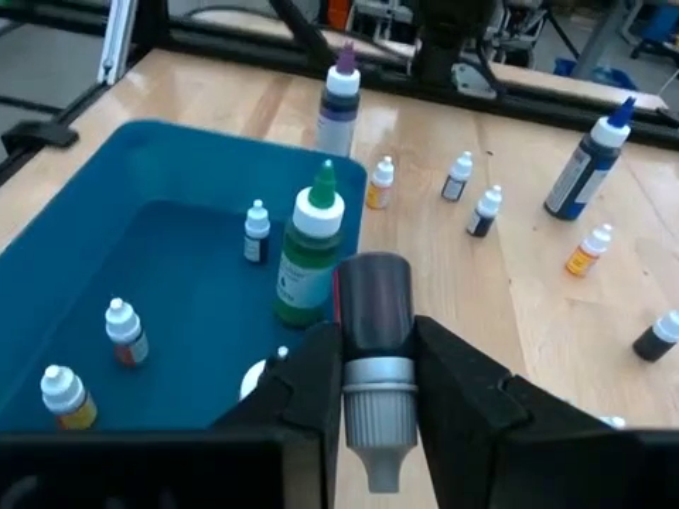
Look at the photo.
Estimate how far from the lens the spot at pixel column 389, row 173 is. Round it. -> roughly 16 inches
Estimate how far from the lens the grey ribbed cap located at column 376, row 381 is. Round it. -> roughly 3 inches
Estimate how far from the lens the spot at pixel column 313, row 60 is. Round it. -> roughly 23 inches
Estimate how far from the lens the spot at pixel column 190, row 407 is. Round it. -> roughly 10 inches
